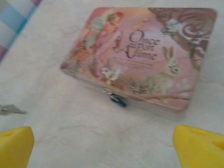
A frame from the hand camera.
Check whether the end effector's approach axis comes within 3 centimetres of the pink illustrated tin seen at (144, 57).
Nope

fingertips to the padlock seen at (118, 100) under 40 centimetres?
Yep

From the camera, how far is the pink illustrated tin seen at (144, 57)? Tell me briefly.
Maybe 24.8 centimetres.

